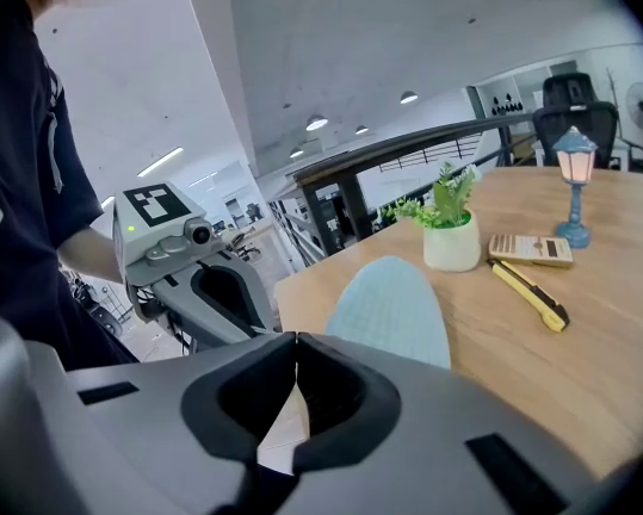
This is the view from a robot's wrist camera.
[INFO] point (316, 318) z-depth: 12.5 in.
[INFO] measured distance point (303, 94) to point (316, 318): 185.3 in.
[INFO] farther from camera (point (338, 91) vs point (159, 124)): Point (338, 91).
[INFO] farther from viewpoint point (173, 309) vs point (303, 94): Point (303, 94).
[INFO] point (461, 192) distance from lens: 10.0 in.
